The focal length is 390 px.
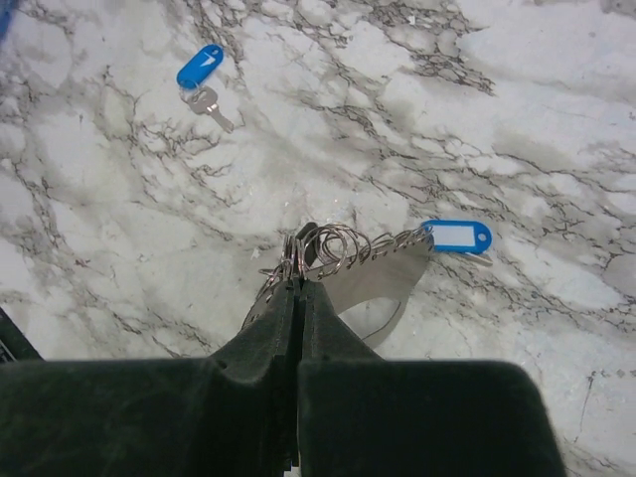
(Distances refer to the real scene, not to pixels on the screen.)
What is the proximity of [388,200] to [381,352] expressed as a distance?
10.7 cm

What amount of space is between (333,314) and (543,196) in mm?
220

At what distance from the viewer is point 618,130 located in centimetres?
26.1

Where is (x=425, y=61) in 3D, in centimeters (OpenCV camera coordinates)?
(8.1, -14.0, 30.0)

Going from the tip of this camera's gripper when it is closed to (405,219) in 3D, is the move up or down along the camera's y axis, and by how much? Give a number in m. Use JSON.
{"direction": "up", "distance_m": 0.035}

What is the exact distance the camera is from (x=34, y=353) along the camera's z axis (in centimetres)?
31.4

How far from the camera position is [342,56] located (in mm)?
315

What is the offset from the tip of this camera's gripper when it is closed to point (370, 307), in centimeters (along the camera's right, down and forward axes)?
(4.0, 2.6, 12.0)

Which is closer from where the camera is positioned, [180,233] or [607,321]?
[607,321]

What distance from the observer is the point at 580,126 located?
0.27 meters

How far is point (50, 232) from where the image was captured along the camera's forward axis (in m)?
0.34

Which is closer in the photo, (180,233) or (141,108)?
(180,233)

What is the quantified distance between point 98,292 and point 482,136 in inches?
12.62

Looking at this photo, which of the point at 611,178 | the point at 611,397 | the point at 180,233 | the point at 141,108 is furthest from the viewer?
the point at 141,108

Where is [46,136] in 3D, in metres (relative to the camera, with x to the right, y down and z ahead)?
(-0.256, -0.098, 0.359)

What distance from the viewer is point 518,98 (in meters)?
0.28

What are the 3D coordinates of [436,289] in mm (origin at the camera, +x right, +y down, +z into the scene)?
(78, 33, 263)

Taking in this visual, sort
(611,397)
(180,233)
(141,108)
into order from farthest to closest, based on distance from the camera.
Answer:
(141,108), (180,233), (611,397)

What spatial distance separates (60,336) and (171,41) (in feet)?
0.90

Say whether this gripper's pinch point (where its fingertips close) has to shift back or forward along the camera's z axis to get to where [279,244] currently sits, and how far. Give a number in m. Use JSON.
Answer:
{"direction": "forward", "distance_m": 0.142}

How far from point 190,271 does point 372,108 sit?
189 millimetres

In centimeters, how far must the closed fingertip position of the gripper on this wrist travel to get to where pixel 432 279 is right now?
14.1

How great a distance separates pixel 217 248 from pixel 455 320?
0.593ft

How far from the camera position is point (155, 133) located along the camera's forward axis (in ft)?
1.10

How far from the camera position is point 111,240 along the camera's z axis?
0.32m

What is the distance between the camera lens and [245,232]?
0.30 meters

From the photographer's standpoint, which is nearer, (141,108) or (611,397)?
(611,397)
